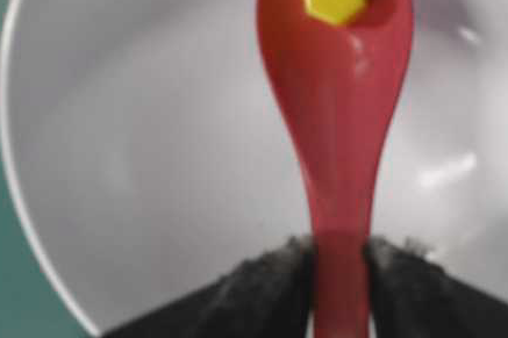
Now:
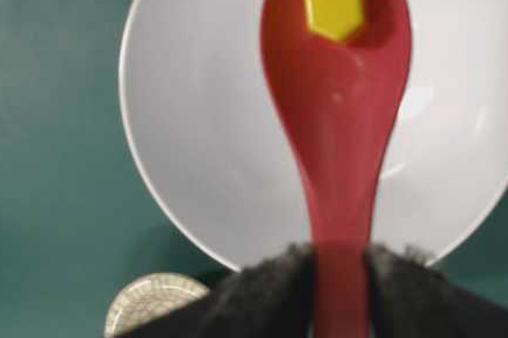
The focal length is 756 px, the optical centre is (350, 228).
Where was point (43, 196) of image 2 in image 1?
out of view
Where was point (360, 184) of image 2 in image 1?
moved
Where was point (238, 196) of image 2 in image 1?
hidden
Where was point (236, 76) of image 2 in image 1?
[192, 132]
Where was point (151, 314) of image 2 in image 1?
out of view
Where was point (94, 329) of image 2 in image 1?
out of view
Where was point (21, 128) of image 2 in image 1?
out of view
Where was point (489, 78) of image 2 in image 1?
out of view
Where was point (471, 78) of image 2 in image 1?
out of view
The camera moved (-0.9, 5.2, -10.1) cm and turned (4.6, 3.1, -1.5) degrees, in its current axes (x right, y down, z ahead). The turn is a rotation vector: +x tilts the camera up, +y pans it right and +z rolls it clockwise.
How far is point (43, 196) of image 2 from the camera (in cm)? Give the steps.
Match in image 1: out of view, so can't triangulate
Estimated depth ≈ 35.6 cm
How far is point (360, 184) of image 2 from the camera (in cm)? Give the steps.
Match in image 1: it moved, so can't triangulate
Estimated depth ≈ 17.2 cm
